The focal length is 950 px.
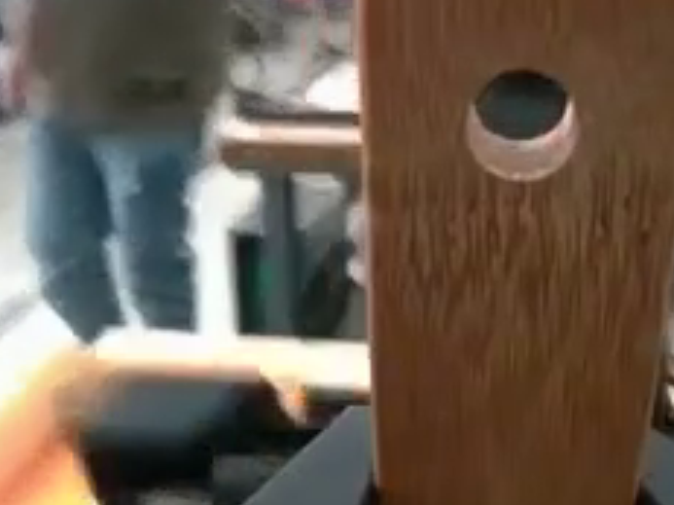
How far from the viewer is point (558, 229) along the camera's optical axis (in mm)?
73

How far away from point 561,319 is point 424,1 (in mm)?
28

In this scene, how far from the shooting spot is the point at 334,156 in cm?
195.9

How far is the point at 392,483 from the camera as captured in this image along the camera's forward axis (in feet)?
0.282

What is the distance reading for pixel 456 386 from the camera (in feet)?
0.263

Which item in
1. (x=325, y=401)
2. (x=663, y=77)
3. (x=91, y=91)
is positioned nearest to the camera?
(x=663, y=77)

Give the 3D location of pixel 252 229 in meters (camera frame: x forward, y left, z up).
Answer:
(2.259, 0.195, 0.052)

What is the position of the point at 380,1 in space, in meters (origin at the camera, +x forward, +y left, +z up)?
(0.067, -0.003, 0.018)

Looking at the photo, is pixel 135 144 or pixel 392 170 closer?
pixel 392 170

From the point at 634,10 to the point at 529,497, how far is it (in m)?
0.043

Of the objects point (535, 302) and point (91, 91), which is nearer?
point (535, 302)

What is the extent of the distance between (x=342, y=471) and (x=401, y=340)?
0.051 feet

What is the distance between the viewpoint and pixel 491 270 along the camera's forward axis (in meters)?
0.075

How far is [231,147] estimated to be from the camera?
1979 millimetres

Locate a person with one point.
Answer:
[135, 39]

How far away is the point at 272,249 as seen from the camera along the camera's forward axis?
2075mm

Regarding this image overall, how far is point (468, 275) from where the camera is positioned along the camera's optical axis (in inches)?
2.96
